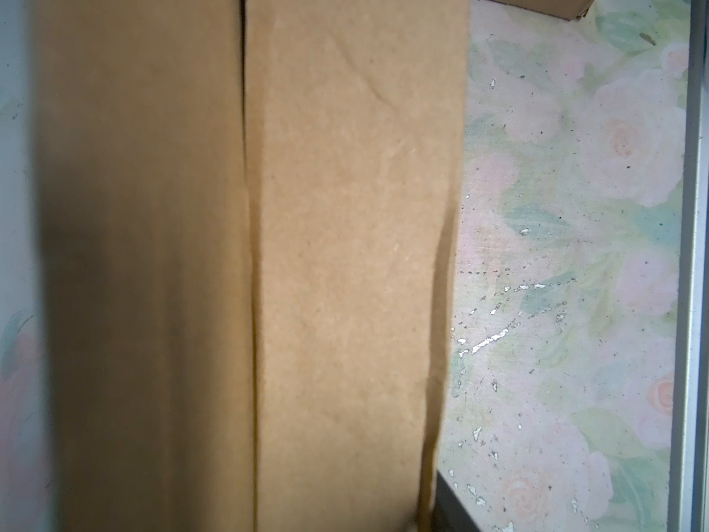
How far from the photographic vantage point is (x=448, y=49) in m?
0.068

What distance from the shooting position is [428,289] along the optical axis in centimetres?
6.6

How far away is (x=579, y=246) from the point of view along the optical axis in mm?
245

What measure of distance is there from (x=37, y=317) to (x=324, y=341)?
30.1 centimetres

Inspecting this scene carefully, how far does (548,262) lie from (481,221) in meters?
0.060

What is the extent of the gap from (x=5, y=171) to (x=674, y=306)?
1.776 ft

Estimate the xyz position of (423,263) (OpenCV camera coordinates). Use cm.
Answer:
(1.5, 0.0, 6.6)

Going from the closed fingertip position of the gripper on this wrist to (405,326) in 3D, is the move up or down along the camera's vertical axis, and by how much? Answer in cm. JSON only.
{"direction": "up", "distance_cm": 4.6}

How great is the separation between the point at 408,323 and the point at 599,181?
268 mm

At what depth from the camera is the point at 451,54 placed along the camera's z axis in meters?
0.069

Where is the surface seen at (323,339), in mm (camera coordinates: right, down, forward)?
(-7, 14, 61)

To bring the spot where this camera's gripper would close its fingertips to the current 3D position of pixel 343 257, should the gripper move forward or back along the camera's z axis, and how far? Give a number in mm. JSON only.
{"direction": "back", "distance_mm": 27}

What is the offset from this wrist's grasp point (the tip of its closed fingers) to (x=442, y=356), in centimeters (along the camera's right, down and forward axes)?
(2.5, -3.9, -2.3)

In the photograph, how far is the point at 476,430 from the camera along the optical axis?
23.1cm

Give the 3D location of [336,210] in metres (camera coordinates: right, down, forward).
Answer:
(-0.004, -0.010, 0.062)

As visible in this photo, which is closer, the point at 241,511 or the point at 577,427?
the point at 241,511

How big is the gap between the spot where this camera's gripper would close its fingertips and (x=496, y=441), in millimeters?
198

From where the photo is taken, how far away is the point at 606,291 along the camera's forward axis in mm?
244

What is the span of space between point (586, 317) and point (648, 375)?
0.208 feet

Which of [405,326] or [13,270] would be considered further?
[13,270]

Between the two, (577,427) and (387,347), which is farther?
(577,427)

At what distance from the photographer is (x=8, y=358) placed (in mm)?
221

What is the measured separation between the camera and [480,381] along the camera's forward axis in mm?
234

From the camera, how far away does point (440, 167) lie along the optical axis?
6.7 centimetres

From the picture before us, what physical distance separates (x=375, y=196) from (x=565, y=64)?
0.282m
